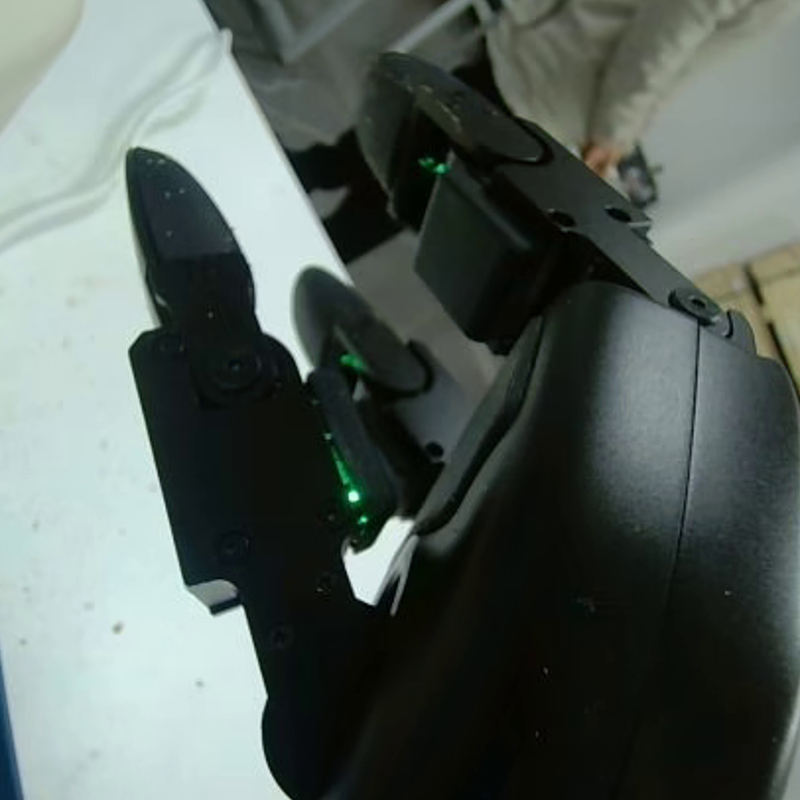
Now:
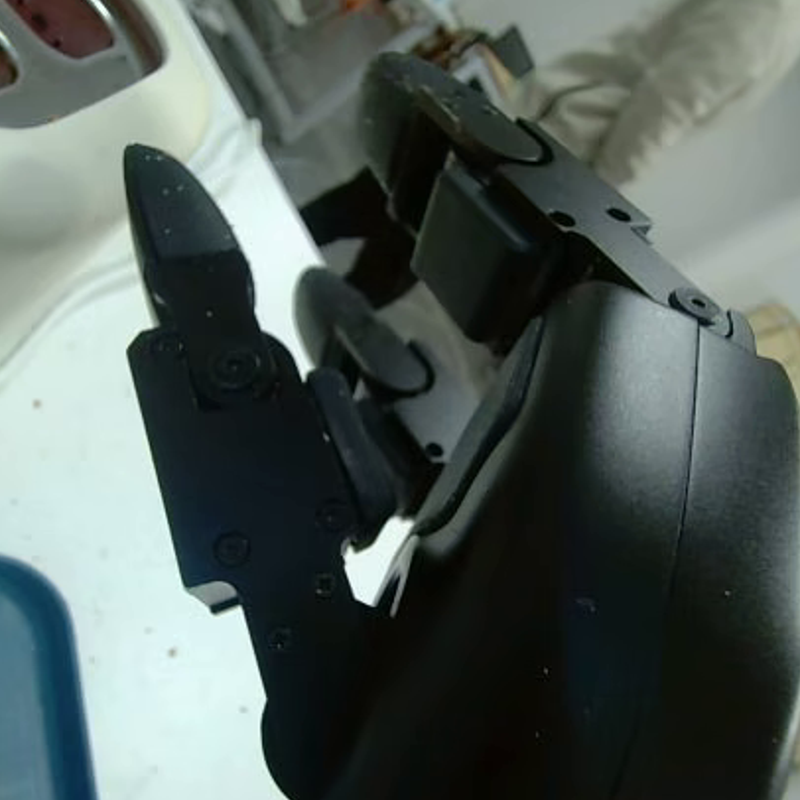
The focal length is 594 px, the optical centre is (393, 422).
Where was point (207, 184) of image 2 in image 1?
[167, 106]
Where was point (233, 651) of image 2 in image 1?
[191, 625]
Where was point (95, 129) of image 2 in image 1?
out of view
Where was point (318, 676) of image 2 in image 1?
on the gripper
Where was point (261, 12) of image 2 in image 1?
out of view
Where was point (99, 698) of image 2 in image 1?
[30, 682]
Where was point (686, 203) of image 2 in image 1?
[711, 133]
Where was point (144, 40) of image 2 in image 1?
out of view
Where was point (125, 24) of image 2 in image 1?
out of view
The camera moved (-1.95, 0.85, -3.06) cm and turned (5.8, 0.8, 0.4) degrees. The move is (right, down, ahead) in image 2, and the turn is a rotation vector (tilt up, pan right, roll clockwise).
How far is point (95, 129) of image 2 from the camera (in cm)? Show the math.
Match in image 1: out of view, so can't triangulate
Estimated depth ≈ 11.7 cm
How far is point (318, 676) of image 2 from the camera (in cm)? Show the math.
Match in image 1: it moves with the camera, so can't triangulate
Estimated depth ≈ 6.7 cm
